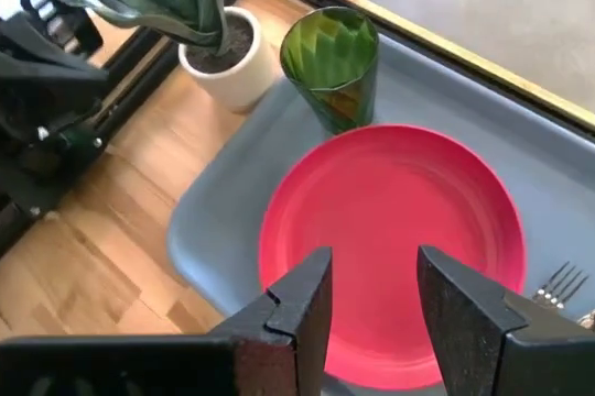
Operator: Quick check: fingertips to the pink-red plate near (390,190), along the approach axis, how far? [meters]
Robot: 0.266 meters
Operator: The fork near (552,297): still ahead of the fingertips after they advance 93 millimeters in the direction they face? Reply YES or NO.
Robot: YES
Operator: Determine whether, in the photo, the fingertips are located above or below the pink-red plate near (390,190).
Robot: below
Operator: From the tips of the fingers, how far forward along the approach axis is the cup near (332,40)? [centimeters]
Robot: 27.9 centimeters
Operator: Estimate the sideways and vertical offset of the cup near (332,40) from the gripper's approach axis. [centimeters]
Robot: left by 2.4 centimeters / up by 7.8 centimeters
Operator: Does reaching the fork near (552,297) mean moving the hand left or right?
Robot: right
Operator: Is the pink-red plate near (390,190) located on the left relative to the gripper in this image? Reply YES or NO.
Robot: NO
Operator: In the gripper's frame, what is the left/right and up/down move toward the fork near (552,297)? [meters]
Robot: right by 0.185 meters / down by 0.151 meters
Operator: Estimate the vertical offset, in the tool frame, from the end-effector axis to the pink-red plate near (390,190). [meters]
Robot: down by 0.070 meters
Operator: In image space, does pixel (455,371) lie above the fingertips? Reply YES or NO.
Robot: NO
